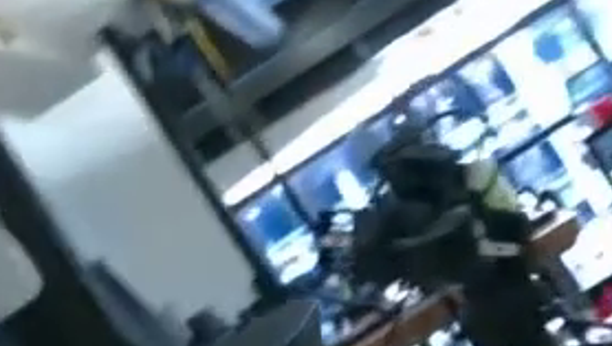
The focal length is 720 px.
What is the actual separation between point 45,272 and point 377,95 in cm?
361.6

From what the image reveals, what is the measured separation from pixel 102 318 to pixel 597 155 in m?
3.721

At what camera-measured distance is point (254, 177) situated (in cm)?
424.9

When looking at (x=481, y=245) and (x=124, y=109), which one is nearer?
(x=481, y=245)

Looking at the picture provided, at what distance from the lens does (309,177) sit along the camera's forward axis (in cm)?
432.0

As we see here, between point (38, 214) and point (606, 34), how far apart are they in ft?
12.557

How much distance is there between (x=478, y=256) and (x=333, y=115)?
12.440 feet

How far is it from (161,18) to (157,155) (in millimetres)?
693

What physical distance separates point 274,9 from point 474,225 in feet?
12.626

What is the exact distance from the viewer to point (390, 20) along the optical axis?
13.889ft

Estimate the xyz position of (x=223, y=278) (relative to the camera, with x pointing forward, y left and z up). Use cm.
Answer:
(335.2, 35.4, -48.0)

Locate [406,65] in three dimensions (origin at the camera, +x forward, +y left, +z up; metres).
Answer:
(4.241, -0.601, 0.635)

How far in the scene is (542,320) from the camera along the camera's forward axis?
69.8 cm

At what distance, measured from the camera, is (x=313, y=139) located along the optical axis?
14.155ft

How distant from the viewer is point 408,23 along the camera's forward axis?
4.222 metres

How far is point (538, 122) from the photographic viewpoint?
4.074m

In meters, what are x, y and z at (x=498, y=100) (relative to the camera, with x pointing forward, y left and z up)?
(4.128, -1.137, 0.433)

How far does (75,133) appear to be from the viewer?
3.655 meters

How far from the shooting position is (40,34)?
3.420 m
